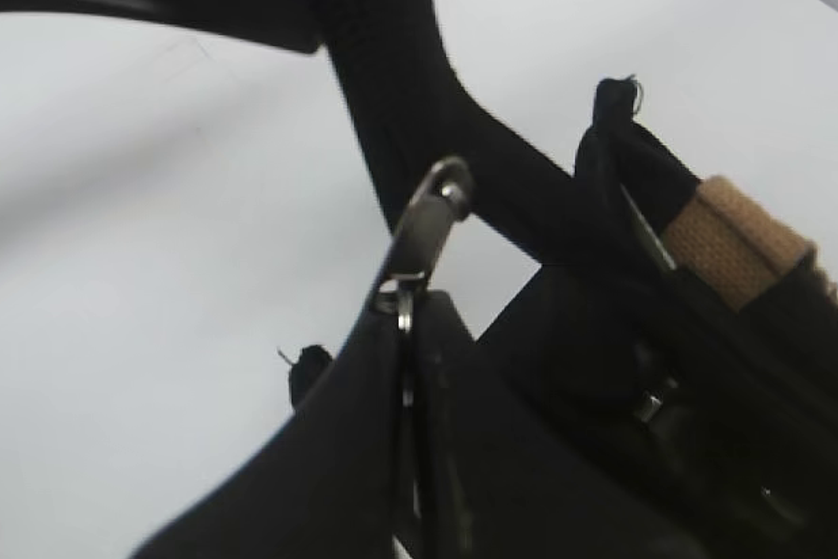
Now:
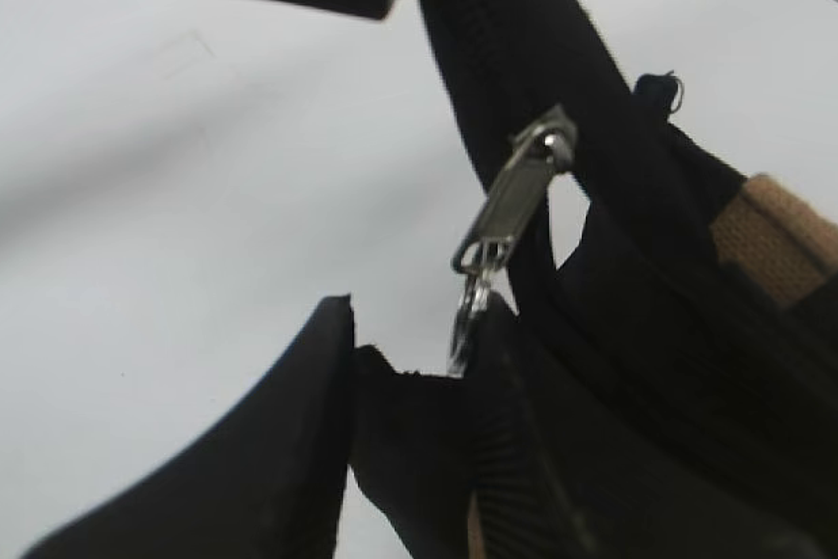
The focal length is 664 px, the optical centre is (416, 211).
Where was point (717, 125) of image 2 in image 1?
[704, 126]
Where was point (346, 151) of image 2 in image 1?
[339, 153]
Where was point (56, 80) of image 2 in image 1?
[56, 86]
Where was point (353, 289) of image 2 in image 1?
[346, 289]
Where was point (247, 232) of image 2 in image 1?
[243, 234]
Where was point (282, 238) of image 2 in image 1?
[277, 239]
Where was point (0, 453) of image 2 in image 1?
[3, 451]
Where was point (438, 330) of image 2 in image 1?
hidden
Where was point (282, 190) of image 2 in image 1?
[277, 193]
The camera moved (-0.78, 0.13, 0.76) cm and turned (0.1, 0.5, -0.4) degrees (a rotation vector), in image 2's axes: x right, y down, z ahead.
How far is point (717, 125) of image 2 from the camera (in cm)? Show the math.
In image 1: (704, 126)
Lens distortion: small
Without the rotation = (704, 126) rotated by (-0.1, -0.5, 0.4) degrees = (698, 129)
Parallax in x = 698 - 717 = -19 px
Pixels from centre = 698 - 416 = 282 px
Depth = (focal length * move right - pixels from centre * move ahead) / parallax = (664 * (-0.78) - 282 * 0.76) / (-19) = (-517.92 - 214.32) / (-19) = -732.24 / (-19) = 38.5 cm
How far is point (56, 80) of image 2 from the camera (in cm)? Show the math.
In image 1: (56, 86)
Lens distortion: small
Without the rotation = (56, 86) rotated by (-0.1, -0.5, 0.4) degrees = (49, 84)
Parallax in x = 49 - 56 = -7 px, too small to triangulate
Depth ≈ 45.9 cm
